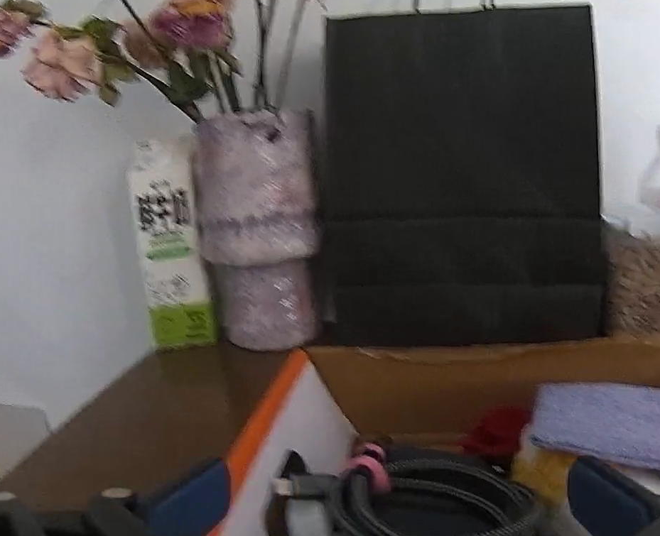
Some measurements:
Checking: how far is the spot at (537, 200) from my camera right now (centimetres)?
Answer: 44.8 centimetres from the camera.
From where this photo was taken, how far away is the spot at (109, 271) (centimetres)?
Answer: Roughly 70.4 centimetres.
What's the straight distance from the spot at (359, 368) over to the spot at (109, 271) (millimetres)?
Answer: I get 500 millimetres.
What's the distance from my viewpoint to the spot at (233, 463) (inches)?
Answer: That's 8.4 inches.
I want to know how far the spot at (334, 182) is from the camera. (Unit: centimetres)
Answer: Maybe 49.6 centimetres.
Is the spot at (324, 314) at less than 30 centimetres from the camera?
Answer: No.
